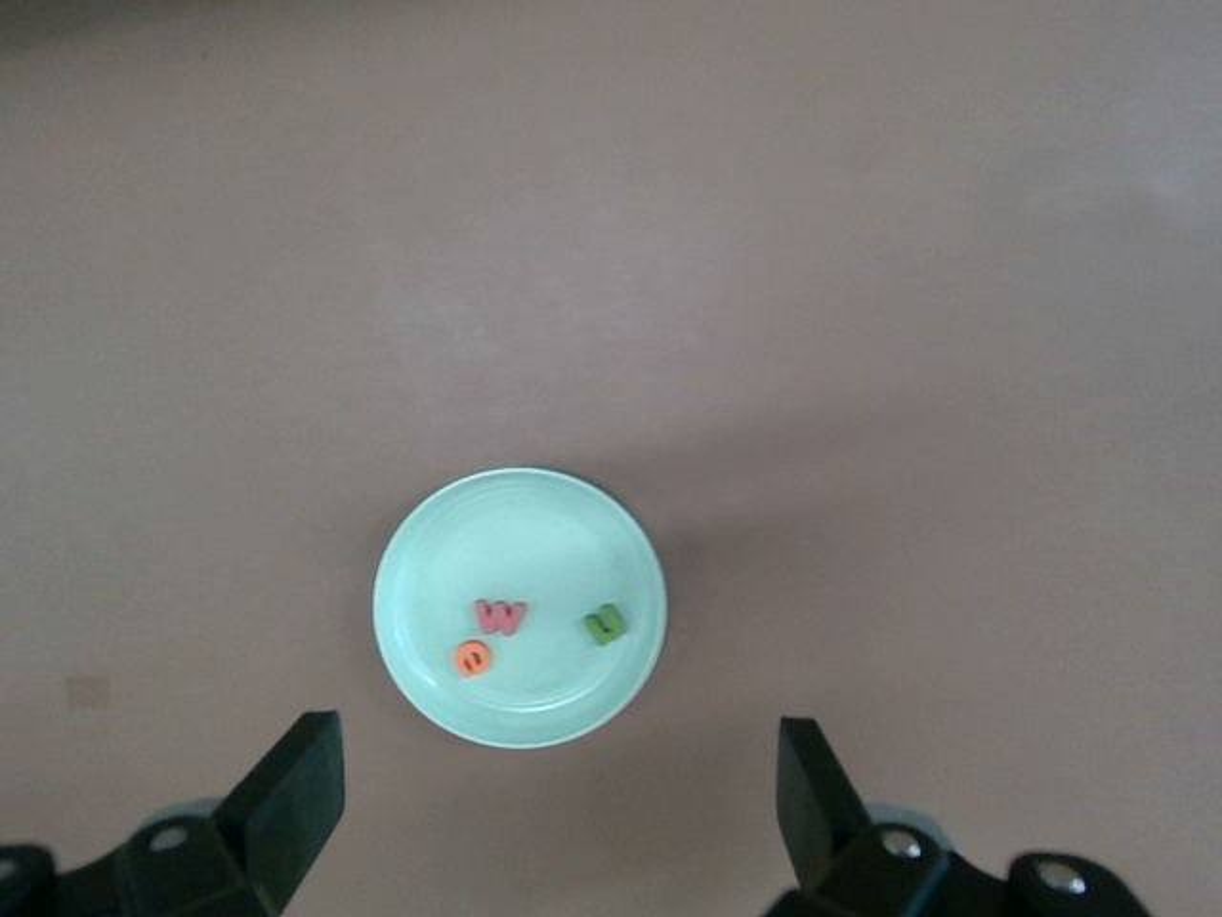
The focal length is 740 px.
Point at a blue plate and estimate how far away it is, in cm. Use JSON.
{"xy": [531, 535], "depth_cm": 52.1}
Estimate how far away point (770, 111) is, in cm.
49.7
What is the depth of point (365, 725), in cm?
53.6
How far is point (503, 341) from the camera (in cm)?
50.8
